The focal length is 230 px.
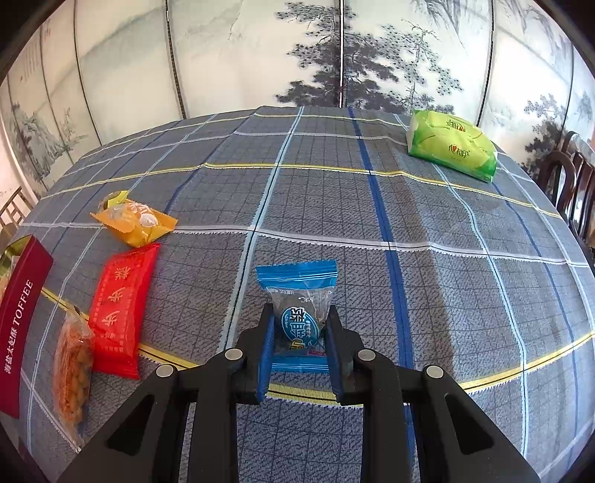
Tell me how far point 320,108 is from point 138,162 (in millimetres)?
381

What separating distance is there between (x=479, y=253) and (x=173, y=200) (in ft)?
0.99

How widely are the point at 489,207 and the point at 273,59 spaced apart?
59.7 cm

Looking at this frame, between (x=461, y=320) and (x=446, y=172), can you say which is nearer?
(x=461, y=320)

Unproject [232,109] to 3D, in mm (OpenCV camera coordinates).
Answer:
(-198, -428, 572)

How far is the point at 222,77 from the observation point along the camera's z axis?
48.8 cm

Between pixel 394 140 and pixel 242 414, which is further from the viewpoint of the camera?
pixel 394 140

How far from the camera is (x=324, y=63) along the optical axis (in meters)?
0.44

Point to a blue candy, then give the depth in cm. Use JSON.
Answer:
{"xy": [299, 308], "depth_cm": 10.9}

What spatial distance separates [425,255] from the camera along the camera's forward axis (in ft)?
0.51

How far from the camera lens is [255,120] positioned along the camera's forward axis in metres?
0.37

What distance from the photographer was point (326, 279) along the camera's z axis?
11.7cm

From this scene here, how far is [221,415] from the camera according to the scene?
1.98 inches

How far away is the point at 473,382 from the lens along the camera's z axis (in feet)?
0.29

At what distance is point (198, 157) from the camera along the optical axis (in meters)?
0.28

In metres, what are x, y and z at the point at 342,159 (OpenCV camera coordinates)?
(0.052, -0.110, 0.253)

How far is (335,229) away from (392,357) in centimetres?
10.4

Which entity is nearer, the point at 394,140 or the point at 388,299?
the point at 388,299
